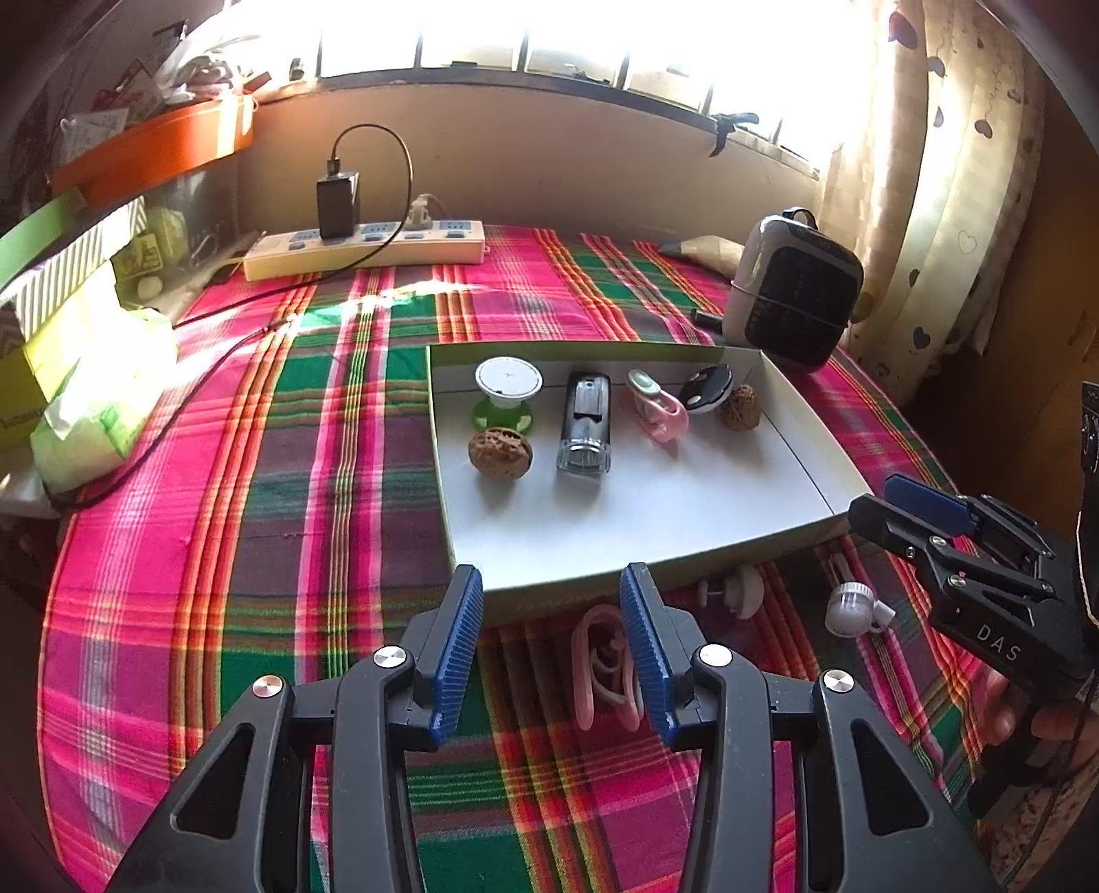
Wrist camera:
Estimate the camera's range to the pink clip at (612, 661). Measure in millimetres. 150
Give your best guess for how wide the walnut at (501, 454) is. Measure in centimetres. 3.0
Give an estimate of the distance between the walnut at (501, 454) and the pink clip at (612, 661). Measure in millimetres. 102
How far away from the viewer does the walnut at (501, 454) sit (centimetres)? 19.2
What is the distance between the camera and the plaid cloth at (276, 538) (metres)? 0.167
